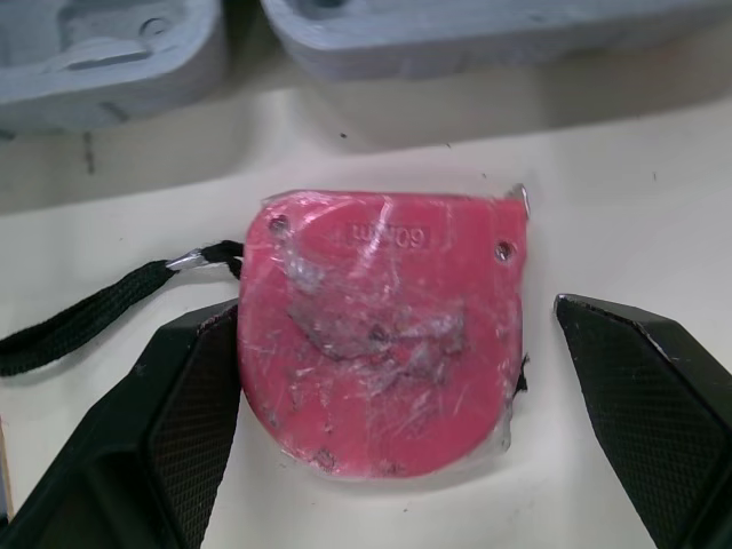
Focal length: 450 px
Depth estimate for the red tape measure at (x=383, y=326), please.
8.3 centimetres
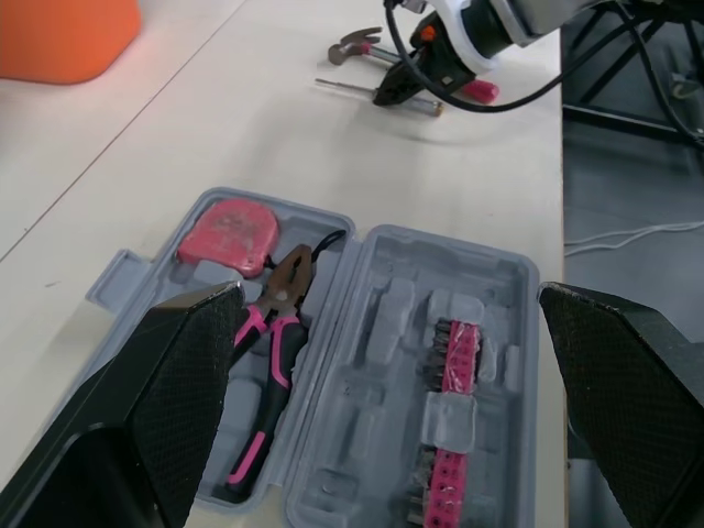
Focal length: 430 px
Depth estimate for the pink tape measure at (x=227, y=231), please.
30.1 centimetres
